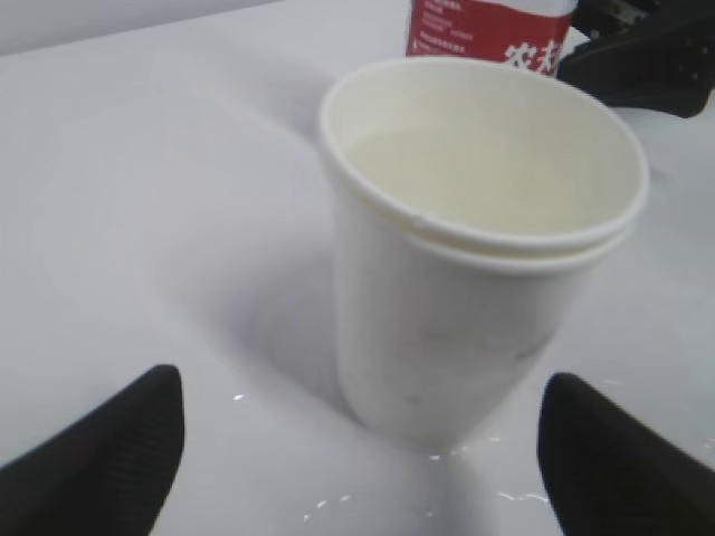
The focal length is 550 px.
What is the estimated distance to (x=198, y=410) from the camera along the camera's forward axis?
0.15m

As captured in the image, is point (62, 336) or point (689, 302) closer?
point (62, 336)

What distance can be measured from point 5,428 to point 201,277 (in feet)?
0.23

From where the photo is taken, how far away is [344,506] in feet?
0.43

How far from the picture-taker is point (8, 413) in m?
0.14

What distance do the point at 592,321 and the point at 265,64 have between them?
0.813 ft

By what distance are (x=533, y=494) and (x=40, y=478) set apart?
0.362 ft

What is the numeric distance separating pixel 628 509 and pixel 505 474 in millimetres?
57

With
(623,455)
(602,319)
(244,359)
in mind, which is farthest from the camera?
(602,319)

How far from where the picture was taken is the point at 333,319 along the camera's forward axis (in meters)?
0.18

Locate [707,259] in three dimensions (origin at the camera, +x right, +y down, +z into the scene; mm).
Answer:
(140, 4, 222)

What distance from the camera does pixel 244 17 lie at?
405 millimetres

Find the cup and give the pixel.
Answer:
(469, 279)

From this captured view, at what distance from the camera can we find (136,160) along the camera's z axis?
242 mm

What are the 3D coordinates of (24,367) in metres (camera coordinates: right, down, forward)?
(-0.092, 0.033, 0.153)

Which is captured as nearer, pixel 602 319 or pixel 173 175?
pixel 602 319

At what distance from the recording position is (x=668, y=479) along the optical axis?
79mm

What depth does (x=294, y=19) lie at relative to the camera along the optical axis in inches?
16.24
